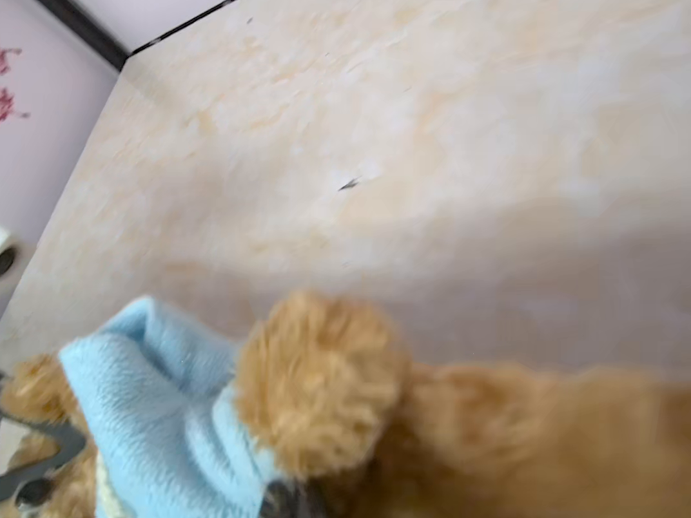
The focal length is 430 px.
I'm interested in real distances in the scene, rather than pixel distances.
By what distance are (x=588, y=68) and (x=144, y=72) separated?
0.603m

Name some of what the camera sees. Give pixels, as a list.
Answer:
- furry paw [320, 382]

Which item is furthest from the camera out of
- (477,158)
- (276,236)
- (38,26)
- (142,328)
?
(38,26)

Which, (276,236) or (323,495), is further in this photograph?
(276,236)

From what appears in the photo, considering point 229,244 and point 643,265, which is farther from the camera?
point 229,244

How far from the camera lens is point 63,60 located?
67.2cm

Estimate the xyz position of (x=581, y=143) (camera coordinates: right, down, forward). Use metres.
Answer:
(0.119, -0.056, 0.239)

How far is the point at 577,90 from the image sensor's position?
0.827ft

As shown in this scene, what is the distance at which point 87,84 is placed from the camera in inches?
27.74

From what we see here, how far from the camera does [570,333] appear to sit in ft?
0.675

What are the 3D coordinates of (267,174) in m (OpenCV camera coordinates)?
(-0.069, -0.068, 0.366)

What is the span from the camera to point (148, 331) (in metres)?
0.141

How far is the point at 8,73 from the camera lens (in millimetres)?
606

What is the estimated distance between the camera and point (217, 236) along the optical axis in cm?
36.7

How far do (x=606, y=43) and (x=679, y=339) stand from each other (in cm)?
15.6

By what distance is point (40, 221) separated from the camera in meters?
0.647

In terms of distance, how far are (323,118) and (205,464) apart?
0.296 meters

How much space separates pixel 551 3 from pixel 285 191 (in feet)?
0.688
